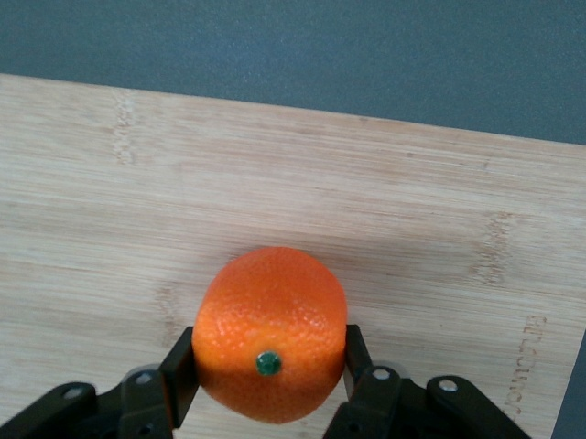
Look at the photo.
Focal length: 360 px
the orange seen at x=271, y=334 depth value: 12.4 cm.
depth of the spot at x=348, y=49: 16.6 cm.
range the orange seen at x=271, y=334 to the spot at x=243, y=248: 6.1 cm.
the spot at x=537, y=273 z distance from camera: 17.3 cm.
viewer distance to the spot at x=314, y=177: 16.8 cm.
